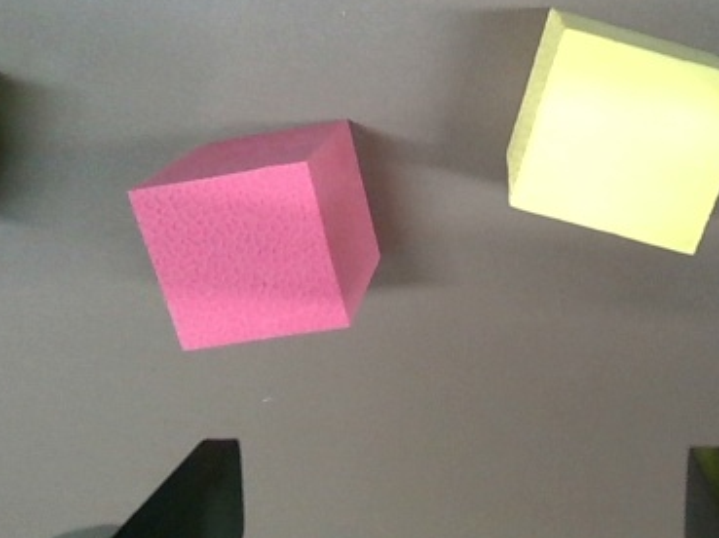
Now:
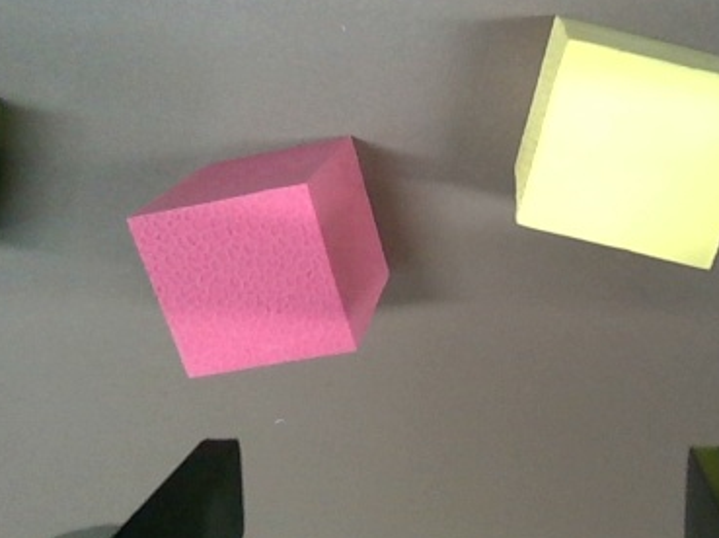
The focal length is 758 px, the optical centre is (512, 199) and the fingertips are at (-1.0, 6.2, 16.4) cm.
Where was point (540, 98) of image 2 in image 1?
[534, 86]
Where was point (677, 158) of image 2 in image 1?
[665, 147]
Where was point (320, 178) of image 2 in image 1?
[318, 158]
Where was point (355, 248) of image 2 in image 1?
[350, 227]
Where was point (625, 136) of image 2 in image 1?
[616, 124]
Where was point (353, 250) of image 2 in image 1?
[348, 229]
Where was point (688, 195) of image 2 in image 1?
[675, 183]
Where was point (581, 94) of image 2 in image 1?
[575, 83]
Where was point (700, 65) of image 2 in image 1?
[689, 58]
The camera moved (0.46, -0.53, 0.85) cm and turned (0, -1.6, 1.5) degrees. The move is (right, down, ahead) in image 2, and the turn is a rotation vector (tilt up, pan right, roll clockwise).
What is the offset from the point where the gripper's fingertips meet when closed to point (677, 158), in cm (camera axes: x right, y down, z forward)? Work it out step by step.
In image 1: (665, 147)
Lens distortion: small
Without the rotation = (665, 147) rotated by (0, 1.6, -1.5) degrees = (686, 142)
Parallax in y = 142 - 158 = -16 px
Pixels from centre = 142 - 199 = -57 px
Depth = (focal length × move down - pixels from centre × move ahead) / parallax = (758 × (-0.53) - (-57) × 0.85) / (-16) = (-401.74 - (-48.45)) / (-16) = -353.29 / (-16) = 22.1 cm
Right of the camera = (x - centre x) × depth / focal length = (677 - 512) × 22.1 / 758 = 4.8 cm
Down from the camera = (y - centre y) × depth / focal length = (158 - 199) × 22.1 / 758 = -1.2 cm
From the fingertips = (right, down, depth) - fingertips = (4.8, -1.2, 22.1) - (-1.0, 6.2, 16.4) = (5.8, -7.4, 5.7) cm
Is that point where the fingertips would close? no
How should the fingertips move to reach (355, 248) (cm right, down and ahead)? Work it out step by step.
In image 1: (350, 227)
Lens distortion: small
Without the rotation = (350, 227) rotated by (0, 1.6, -1.5) degrees = (373, 231)
Parallax in x = 373 - 355 = 18 px
Pixels from centre = 373 - 512 = -139 px
Depth = (focal length × move right - pixels from centre × move ahead) / parallax = (758 × 0.46 - (-139) × 0.85) / 18 = (348.68 - (-118.15)) / 18 = 466.83 / 18 = 25.9 cm
Right of the camera = (x - centre x) × depth / focal length = (355 - 512) × 25.9 / 758 = -5.4 cm
Down from the camera = (y - centre y) × depth / focal length = (248 - 199) × 25.9 / 758 = 1.7 cm
From the fingertips = (right, down, depth) - fingertips = (-5.4, 1.7, 25.9) - (-1.0, 6.2, 16.4) = (-4.4, -4.5, 9.5) cm
Is that point where the fingertips would close? no
